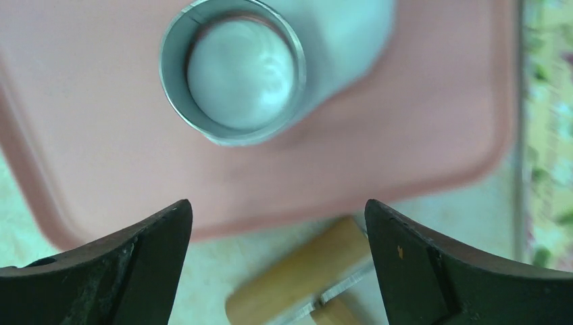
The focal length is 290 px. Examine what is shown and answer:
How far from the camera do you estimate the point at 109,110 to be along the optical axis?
182mm

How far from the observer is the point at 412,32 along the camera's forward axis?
6.76 inches

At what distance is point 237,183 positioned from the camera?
0.638 ft

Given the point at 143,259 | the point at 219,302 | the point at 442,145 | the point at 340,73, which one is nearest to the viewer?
the point at 143,259

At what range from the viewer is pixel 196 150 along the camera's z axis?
189 millimetres

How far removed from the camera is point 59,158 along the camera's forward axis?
19.0 centimetres

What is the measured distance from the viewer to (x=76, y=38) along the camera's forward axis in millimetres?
171

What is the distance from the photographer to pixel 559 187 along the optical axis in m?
0.195

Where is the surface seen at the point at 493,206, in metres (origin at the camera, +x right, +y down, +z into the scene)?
(0.145, 0.030, 0.202)

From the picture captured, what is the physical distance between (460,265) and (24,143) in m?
0.244

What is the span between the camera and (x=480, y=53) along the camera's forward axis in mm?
175

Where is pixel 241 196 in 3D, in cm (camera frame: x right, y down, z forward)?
(-3.0, 2.2, 19.7)

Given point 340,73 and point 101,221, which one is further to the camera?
point 101,221

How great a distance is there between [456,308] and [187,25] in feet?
0.533

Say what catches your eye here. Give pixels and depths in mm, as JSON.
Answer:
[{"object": "round white dumpling wrapper", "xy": [240, 74], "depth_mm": 172}, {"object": "dough", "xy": [344, 30], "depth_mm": 141}]

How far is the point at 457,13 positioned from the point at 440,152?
8.3 centimetres

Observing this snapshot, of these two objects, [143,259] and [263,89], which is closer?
[143,259]

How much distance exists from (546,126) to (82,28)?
29.2 cm
